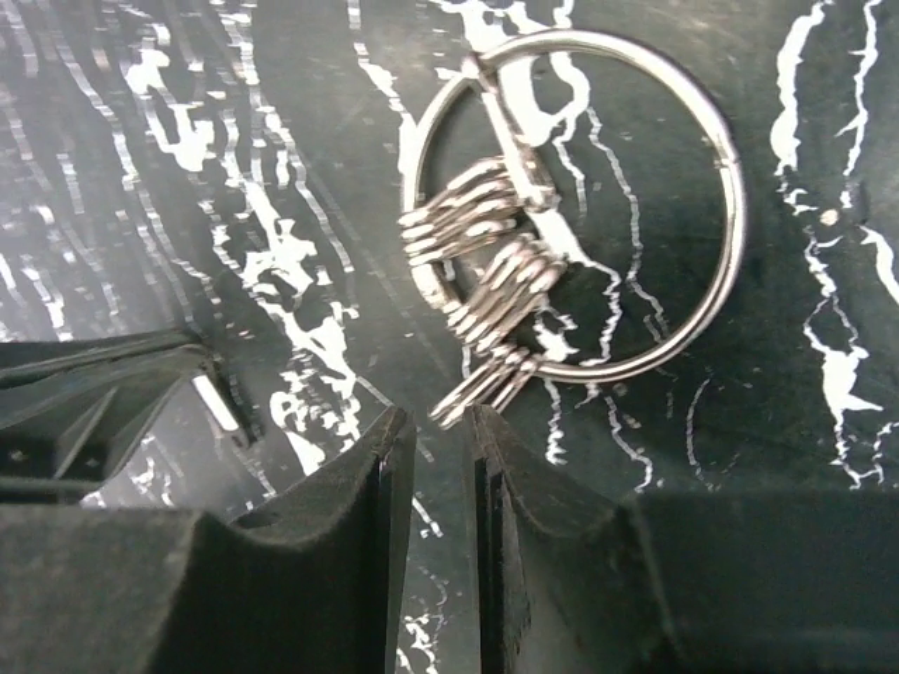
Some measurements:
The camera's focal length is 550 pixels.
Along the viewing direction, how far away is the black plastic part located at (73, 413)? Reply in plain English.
Measured from the camera, the black plastic part located at (73, 413) is 22.8 centimeters away.
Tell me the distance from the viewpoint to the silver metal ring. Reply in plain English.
The silver metal ring has a depth from the camera of 16.0 centimeters.
